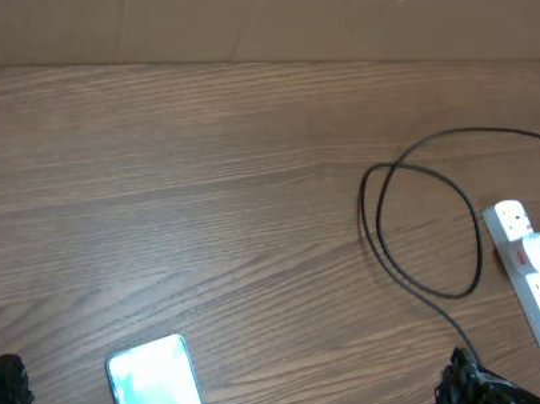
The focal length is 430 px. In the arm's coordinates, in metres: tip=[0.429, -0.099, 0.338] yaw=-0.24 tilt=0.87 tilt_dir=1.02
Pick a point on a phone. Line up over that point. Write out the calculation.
Phone: at (150, 371)
Going straight down, the gripper lands at: (111, 384)
Gap right in the picture ~ 0.034 m
Gap up in the picture ~ 0.012 m
Picture right, in the arm's axes = (cos(yaw), sin(yaw)) = (cos(-0.24), sin(-0.24)) = (0.971, -0.238)
Picture up, in the arm's axes = (-sin(yaw), cos(yaw)) = (0.238, 0.971)
Move = gap right * picture right + gap up * picture up = 0.034 * (0.971, -0.238) + 0.012 * (0.238, 0.971) = (0.036, 0.004) m
Goal = tip + move = (0.429, -0.099) + (0.036, 0.004) = (0.465, -0.095) m
Distance to move = sqrt(0.036**2 + 0.004**2) = 0.036 m
Lined up already (within 0.02 m)? 0.036 >= 0.02, so no
